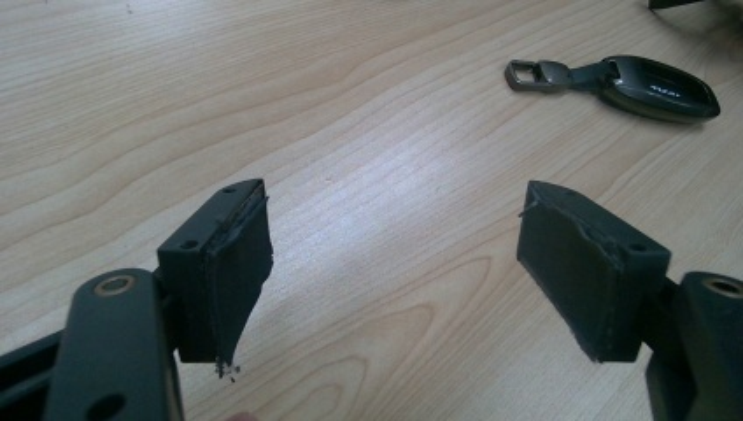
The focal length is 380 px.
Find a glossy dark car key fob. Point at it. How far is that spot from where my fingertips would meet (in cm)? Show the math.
Where the fingertips would meet: at (388, 194), depth ≈ 10.8 cm
Glossy dark car key fob: at (643, 86), depth ≈ 23.8 cm
Forward = object depth - fingertip depth = 23.8 - 10.8 = 13.0 cm
Right of the fingertips ≈ 16.7 cm
Down from the fingertips ≈ -7.4 cm
Distance = √(forward² + right² + down²) = √(13.0² + 16.7² + (-7.4)²) = 22.4 cm
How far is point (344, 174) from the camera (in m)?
0.183
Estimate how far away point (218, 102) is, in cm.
18.4
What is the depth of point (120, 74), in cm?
17.8
